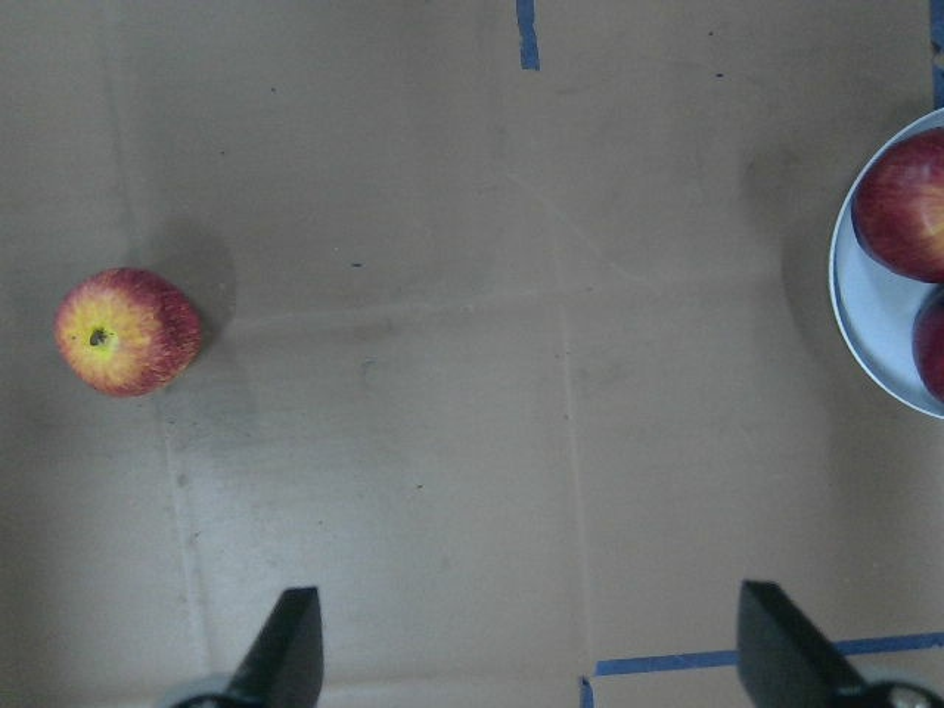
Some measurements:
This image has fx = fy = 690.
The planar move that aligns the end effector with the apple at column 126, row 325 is 196mm to the left and 53mm up.
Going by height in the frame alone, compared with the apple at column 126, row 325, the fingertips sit lower.
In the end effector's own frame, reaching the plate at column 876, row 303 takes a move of 221mm to the right, 64mm up and 249mm forward.
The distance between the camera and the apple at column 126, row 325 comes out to 357mm.
